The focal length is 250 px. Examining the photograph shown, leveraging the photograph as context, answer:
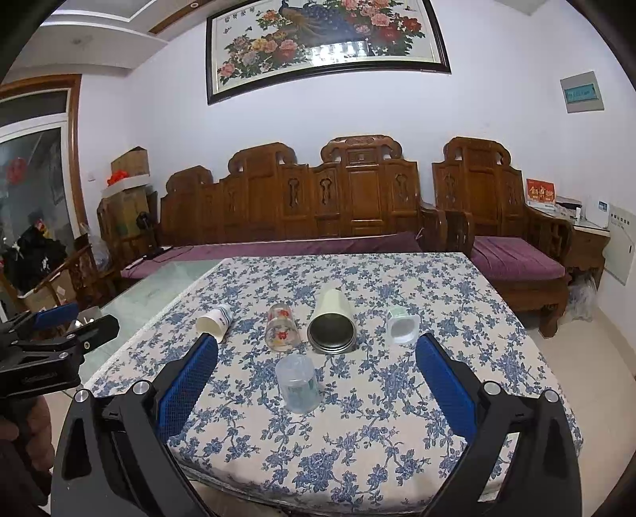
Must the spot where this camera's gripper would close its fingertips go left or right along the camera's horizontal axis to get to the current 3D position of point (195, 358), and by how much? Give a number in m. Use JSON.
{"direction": "left", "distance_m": 0.053}

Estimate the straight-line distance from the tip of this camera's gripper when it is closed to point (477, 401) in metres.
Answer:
0.088

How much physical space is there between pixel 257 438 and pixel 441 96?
187.7cm

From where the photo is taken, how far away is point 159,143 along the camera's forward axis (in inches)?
67.57

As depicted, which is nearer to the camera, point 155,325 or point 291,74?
point 155,325

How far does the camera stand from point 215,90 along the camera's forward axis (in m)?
1.439

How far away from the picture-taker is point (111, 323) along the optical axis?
0.433ft

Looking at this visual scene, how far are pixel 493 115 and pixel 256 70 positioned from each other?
172.2cm

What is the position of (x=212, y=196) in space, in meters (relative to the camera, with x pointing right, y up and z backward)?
(-0.812, 0.557, -1.735)

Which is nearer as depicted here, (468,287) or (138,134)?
(468,287)

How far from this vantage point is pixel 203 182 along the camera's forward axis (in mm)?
1735

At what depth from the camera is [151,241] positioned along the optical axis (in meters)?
1.766

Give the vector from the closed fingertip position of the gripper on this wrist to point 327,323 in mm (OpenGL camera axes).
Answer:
(21, -73, -342)

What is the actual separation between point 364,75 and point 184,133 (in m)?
1.511

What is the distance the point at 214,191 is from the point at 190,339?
4.979 ft

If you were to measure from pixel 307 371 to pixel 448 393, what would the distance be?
26.2 cm

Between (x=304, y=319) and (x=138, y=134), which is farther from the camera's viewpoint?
(x=138, y=134)

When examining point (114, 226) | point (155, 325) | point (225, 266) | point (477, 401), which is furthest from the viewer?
point (114, 226)

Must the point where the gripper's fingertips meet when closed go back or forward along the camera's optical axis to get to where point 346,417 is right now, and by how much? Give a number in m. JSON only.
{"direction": "forward", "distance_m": 0.182}

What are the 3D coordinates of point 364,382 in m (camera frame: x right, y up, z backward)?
(0.080, -0.191, -0.372)

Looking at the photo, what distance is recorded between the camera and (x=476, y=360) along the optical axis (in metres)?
0.360

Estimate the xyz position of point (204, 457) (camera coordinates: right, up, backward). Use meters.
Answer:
(-0.160, -0.271, -0.245)

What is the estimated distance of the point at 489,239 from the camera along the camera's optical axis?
1185 millimetres

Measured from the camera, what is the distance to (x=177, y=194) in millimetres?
1808

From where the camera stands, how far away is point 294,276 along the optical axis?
79.8 cm

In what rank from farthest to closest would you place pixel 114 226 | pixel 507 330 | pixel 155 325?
pixel 114 226, pixel 155 325, pixel 507 330

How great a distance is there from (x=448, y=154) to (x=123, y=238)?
2.520 m
